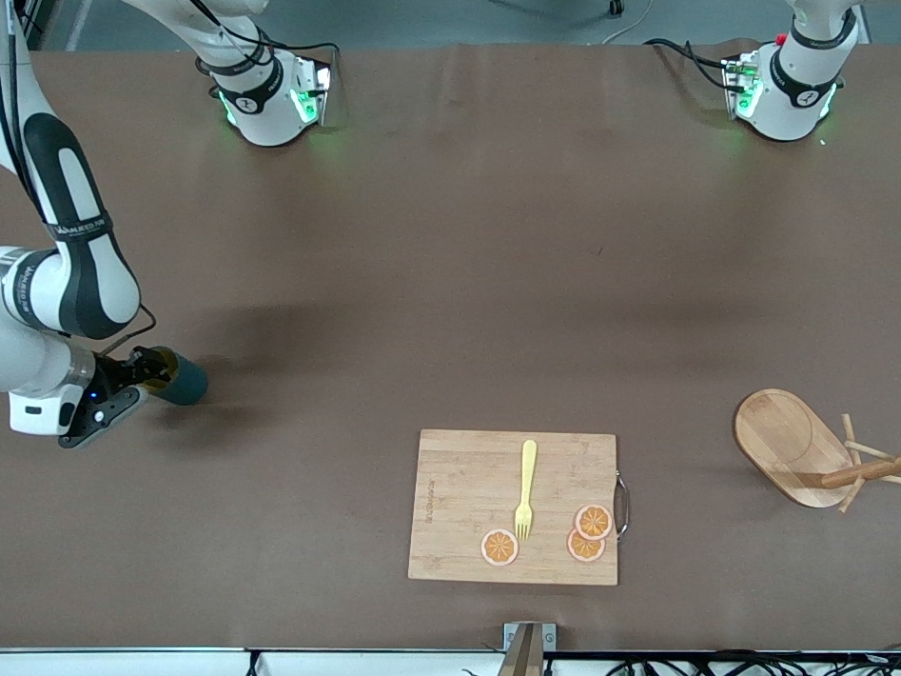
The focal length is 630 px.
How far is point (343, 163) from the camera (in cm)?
128.1
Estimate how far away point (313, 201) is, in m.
1.25
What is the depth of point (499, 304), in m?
1.16
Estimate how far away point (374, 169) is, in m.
1.27
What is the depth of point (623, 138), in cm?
128.5
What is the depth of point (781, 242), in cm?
119.6
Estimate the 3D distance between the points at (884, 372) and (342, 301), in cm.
98.3
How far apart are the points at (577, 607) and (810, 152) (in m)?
0.97
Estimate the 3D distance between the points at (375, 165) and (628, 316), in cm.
59.7
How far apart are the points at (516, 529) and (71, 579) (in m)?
0.71
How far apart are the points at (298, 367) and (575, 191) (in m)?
0.62
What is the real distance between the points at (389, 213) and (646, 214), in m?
0.50
